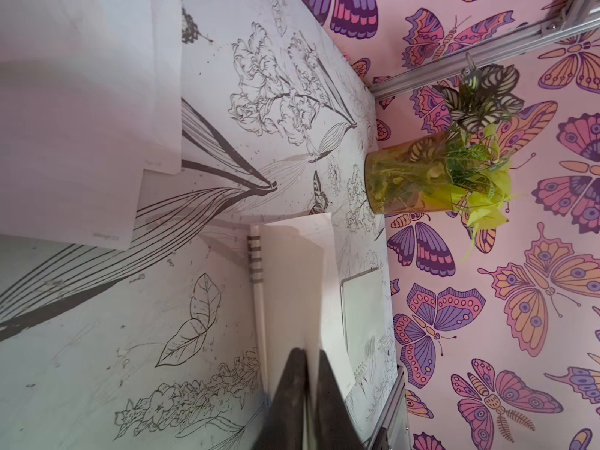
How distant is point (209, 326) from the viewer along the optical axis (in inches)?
8.37

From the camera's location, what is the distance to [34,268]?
0.133 m

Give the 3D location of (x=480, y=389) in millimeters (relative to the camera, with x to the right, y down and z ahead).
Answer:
(431, 367, 588)

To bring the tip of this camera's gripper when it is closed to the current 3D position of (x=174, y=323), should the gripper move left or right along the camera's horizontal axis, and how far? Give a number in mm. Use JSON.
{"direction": "left", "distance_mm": 95}

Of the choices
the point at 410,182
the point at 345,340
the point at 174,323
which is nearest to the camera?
the point at 174,323

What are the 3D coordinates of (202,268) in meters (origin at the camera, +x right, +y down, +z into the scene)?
(-0.079, 0.033, 0.211)

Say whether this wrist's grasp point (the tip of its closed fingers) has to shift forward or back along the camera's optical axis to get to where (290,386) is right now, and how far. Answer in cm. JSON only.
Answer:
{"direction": "back", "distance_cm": 2.3}

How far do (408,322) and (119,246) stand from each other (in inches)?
27.21

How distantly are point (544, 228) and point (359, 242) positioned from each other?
40.4cm

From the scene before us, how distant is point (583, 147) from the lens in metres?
0.476

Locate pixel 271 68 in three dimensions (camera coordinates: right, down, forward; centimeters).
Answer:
(-3.4, -18.0, 30.7)

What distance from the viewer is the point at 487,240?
57.1 centimetres

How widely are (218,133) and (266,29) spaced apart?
0.166 meters

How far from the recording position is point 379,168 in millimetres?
543

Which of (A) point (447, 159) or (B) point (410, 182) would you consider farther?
(B) point (410, 182)

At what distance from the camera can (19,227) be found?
0.130 m

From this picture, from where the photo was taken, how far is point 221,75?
0.243 metres

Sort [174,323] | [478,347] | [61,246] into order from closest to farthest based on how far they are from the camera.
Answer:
[61,246] < [174,323] < [478,347]

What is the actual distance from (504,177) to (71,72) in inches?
23.49

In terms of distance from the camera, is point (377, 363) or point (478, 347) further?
point (478, 347)

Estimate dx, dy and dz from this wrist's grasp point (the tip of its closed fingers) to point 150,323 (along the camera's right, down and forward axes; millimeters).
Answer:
(-105, 13, 80)

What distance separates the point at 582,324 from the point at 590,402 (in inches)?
5.67

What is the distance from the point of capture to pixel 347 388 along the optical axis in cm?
7.3

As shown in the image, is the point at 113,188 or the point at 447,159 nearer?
the point at 113,188

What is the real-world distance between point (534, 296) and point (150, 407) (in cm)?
70.5

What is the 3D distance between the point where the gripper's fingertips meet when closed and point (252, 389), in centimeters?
18.5

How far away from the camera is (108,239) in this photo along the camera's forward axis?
6.27 inches
